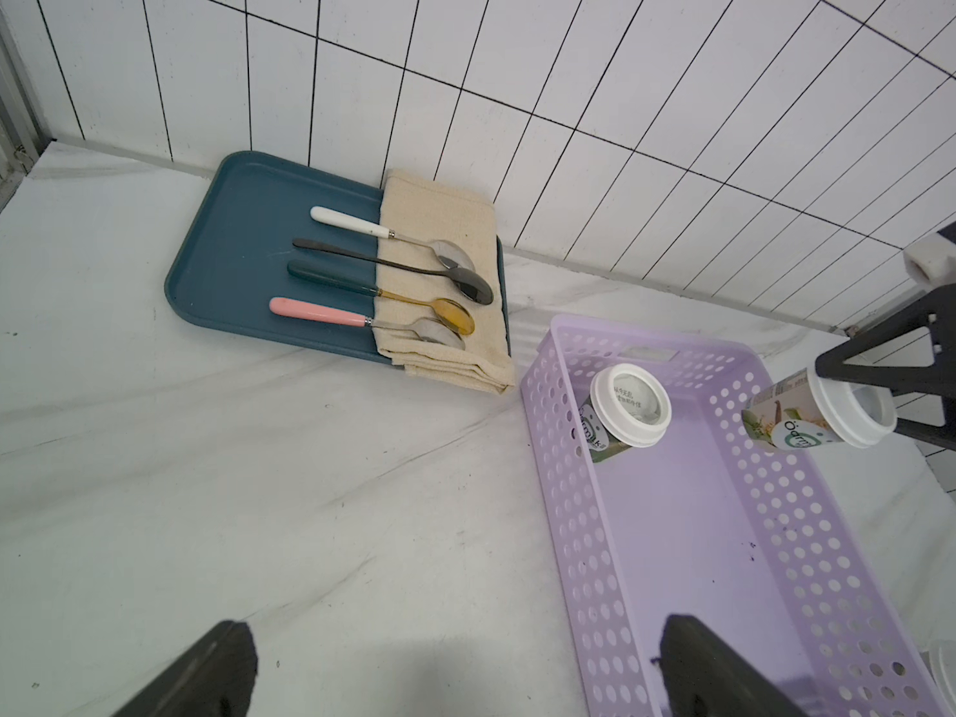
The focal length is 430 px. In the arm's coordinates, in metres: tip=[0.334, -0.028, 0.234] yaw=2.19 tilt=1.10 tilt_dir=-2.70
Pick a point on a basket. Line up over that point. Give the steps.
Basket: at (700, 525)
Where the gripper would land: (320, 681)
Gap right in the image ≈ 0.346 m
Gap up in the image ≈ 0.127 m
Image right, in the arm's axes = (cos(yaw), sin(yaw)) = (cos(2.19), sin(2.19)) = (-0.580, 0.814)
Image up, in the arm's axes = (-sin(yaw), cos(yaw)) = (-0.814, -0.580)
Move = gap right × image right + gap up × image up = 0.346 × (-0.580, 0.814) + 0.127 × (-0.814, -0.580) = (-0.304, 0.208) m
Goal = tip + move = (0.334, -0.028) + (-0.304, 0.208) = (0.030, 0.180) m
Length of the move = √((-0.304)² + 0.208²) = 0.368 m
Already lined up (within 0.02 m)? 0.368 ≥ 0.02, so no
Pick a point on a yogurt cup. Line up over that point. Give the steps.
Yogurt cup: at (627, 407)
Where the gripper would land: (320, 681)
Gap right in the image ≈ 0.221 m
Gap up in the image ≈ 0.188 m
Image right, in the arm's axes = (cos(yaw), sin(yaw)) = (cos(2.19), sin(2.19)) = (-0.580, 0.814)
Image up, in the arm's axes = (-sin(yaw), cos(yaw)) = (-0.814, -0.580)
Move = gap right × image right + gap up × image up = 0.221 × (-0.580, 0.814) + 0.188 × (-0.814, -0.580) = (-0.281, 0.071) m
Goal = tip + move = (0.334, -0.028) + (-0.281, 0.071) = (0.053, 0.043) m
Length of the move = √((-0.281)² + 0.071²) = 0.290 m
Already lined up (within 0.02 m)? 0.290 ≥ 0.02, so no
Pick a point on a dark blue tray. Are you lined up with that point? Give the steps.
Dark blue tray: at (227, 272)
Where the gripper would land: (320, 681)
Gap right in the image ≈ -0.128 m
Gap up in the image ≈ 0.290 m
Image right, in the arm's axes = (cos(yaw), sin(yaw)) = (cos(2.19), sin(2.19)) = (-0.580, 0.814)
Image up, in the arm's axes = (-sin(yaw), cos(yaw)) = (-0.814, -0.580)
Move = gap right × image right + gap up × image up = -0.128 × (-0.580, 0.814) + 0.290 × (-0.814, -0.580) = (-0.162, -0.272) m
Goal = tip + move = (0.334, -0.028) + (-0.162, -0.272) = (0.172, -0.300) m
Length of the move = √((-0.162)² + (-0.272)²) = 0.317 m
Lined up (within 0.02 m)? 0.317 ≥ 0.02, so no
